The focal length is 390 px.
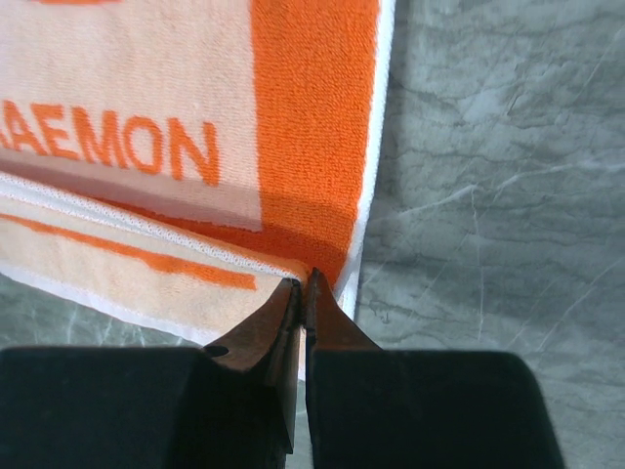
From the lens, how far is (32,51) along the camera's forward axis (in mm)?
180

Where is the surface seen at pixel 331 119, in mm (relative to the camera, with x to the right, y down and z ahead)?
(4, -42, 144)

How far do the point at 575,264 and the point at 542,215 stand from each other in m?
0.023

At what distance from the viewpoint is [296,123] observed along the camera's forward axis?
149 millimetres

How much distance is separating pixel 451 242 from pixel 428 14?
0.274 feet

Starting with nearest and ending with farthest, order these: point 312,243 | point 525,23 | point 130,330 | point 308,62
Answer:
1. point 525,23
2. point 308,62
3. point 312,243
4. point 130,330

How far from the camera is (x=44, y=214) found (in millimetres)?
219

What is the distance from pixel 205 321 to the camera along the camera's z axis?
0.213 meters

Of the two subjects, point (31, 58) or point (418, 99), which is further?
point (31, 58)

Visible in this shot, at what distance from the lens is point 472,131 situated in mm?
136

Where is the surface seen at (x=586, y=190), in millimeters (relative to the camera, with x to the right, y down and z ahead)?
(91, -15, 130)

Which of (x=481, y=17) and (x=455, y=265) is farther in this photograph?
(x=455, y=265)

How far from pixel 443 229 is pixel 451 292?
0.095 feet

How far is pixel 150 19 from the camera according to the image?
0.154 m

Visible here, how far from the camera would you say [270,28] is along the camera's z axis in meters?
0.139

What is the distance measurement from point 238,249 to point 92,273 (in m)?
0.121

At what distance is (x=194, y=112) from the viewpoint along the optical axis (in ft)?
0.532

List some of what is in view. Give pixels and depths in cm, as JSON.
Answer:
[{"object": "orange towel", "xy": [312, 117], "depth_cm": 14.6}]
